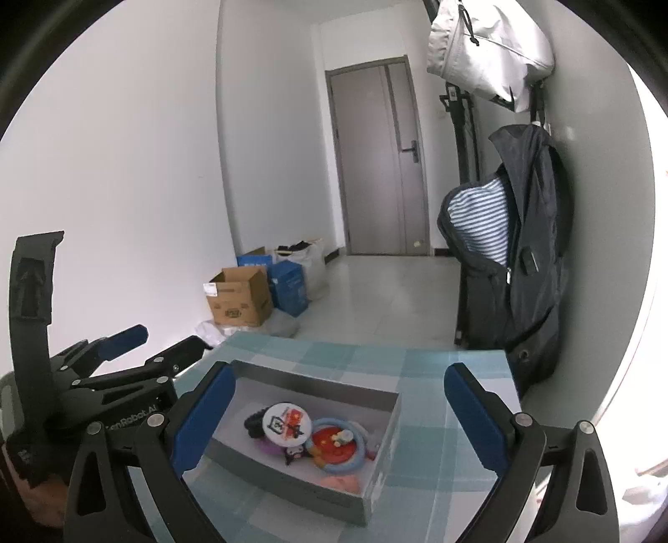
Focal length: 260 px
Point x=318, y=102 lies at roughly 1.98 meters from the camera.
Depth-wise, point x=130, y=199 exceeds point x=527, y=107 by 0.43 meters.
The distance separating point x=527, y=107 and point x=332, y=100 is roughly 2.38 meters.
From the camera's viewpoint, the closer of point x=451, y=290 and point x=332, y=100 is point x=451, y=290.
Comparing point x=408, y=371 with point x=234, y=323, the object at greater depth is point x=234, y=323.
